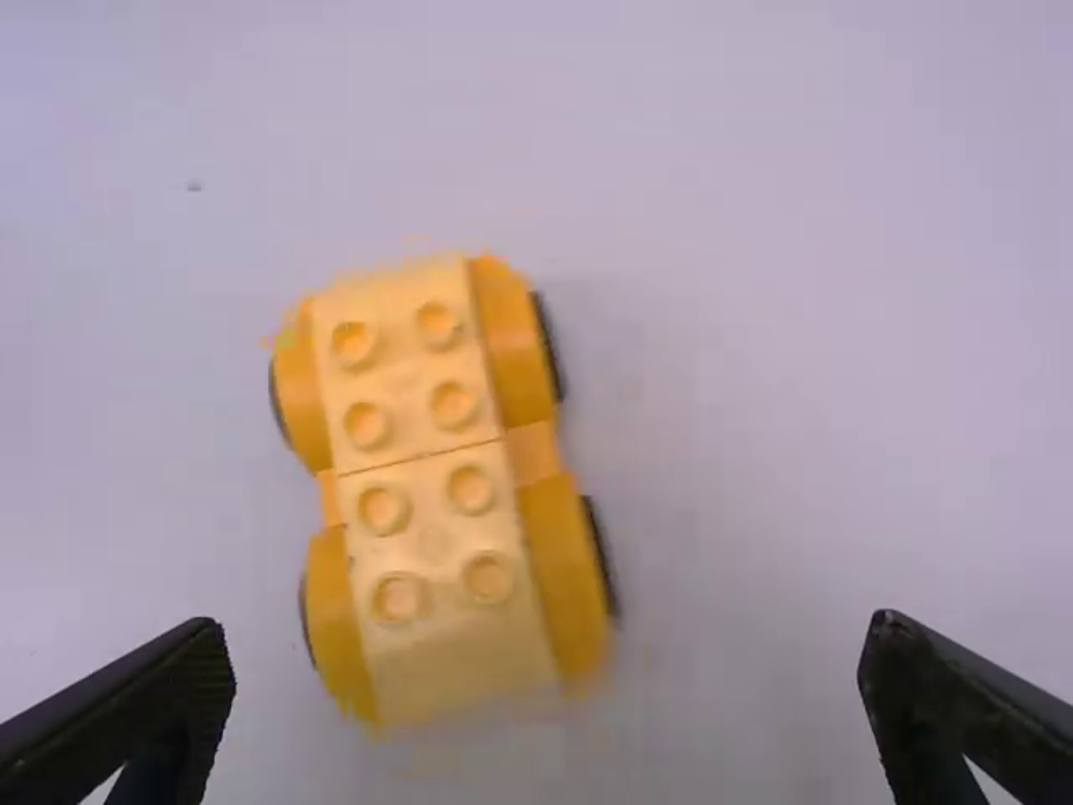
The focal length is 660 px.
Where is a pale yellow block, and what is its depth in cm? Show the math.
Pixel: (448, 611)
Edges: (414, 461), (470, 705)
Size in the image = sqrt((470 - 414)^2 + (705 - 461)^2) = 250 px
Real size ≈ 4.5 cm
Distance = focal length * real size / size in the image = 660 * 4.5 / 250 = 11.9 cm
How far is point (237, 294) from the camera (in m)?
0.172
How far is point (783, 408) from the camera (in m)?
0.159
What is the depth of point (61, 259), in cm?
17.6
